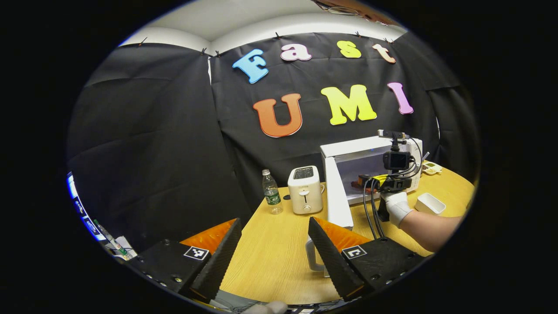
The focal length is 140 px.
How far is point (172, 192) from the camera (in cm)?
52.8
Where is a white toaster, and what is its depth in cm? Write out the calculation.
Pixel: (305, 190)
Edge pixels: (289, 192), (320, 188)
Size in the image = √((320 - 289)² + (192 - 188)²) = 31 px
Physical size ≈ 11.0 cm
Distance from the camera = focal length × physical size / size in the image = 140 × 11.0 / 31 = 49.7 cm
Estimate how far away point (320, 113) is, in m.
0.79
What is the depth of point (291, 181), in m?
0.50
